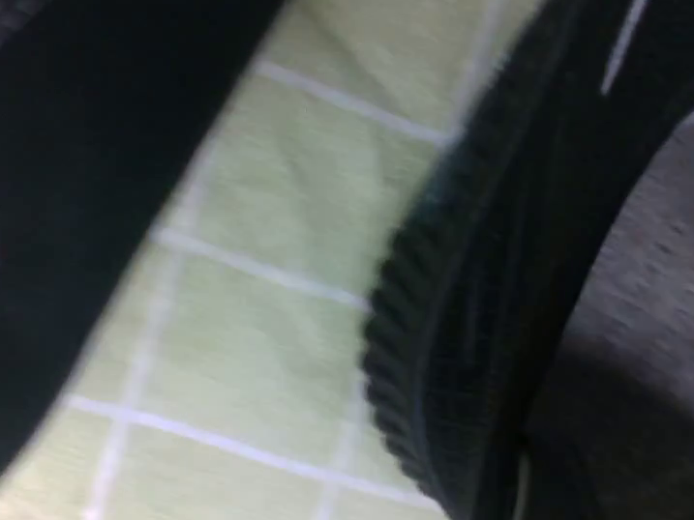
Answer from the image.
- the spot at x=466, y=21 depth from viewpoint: 0.19 m
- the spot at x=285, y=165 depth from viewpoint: 0.19 m
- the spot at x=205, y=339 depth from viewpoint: 0.19 m
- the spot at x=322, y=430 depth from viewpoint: 0.20 m
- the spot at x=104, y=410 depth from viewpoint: 0.19 m
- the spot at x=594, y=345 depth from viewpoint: 0.21 m
